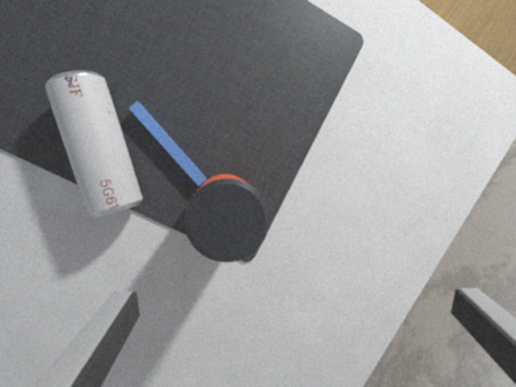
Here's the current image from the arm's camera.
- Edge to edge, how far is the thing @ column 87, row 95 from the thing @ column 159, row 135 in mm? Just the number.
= 14
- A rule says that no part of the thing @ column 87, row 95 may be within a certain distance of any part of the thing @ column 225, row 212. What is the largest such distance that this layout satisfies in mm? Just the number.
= 53
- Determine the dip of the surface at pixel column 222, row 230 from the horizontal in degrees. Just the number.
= 0
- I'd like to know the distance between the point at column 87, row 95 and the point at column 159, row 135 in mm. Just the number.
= 74
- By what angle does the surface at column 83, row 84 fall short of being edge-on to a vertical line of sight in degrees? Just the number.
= 59
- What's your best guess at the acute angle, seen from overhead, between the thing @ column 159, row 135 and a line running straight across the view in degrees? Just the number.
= 49
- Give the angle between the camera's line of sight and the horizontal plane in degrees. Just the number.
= 81
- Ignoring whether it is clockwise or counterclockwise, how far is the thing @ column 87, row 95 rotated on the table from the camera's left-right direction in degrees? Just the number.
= 75
